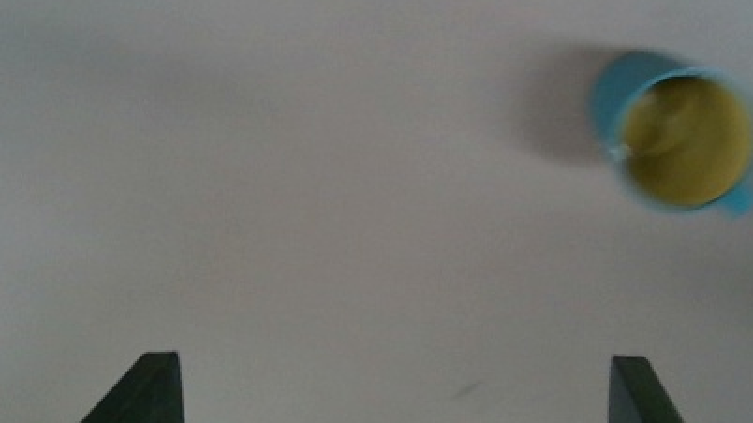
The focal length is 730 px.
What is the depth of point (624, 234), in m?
0.516
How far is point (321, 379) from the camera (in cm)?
55.3
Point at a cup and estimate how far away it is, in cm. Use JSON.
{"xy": [673, 124], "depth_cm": 48.9}
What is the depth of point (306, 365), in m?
0.551
